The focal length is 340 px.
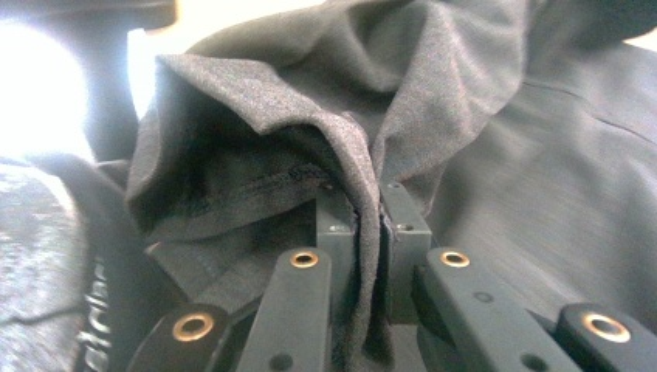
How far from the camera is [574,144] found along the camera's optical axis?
0.239 m

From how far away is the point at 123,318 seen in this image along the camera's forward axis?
0.184 m

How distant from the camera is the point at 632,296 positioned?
18.6 centimetres

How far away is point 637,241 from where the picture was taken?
0.199 m

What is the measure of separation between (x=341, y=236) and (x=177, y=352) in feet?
0.134

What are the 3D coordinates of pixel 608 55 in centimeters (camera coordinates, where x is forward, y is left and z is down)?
(29.6, -24.8, -11.6)

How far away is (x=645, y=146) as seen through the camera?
0.771ft

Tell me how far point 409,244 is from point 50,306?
0.641 ft

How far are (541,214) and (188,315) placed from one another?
0.221 metres

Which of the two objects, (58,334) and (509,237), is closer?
(58,334)

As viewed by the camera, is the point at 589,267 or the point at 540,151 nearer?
the point at 589,267

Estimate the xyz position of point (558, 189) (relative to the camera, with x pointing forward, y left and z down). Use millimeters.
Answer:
(221, -152, 3)

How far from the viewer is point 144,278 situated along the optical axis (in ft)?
0.645

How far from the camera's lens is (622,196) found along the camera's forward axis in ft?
0.703

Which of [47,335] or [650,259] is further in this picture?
[650,259]

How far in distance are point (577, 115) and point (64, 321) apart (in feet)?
1.178

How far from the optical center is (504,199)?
0.711 ft

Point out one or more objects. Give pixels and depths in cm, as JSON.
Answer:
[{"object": "dark sleeve", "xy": [96, 318], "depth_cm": 18.0}]
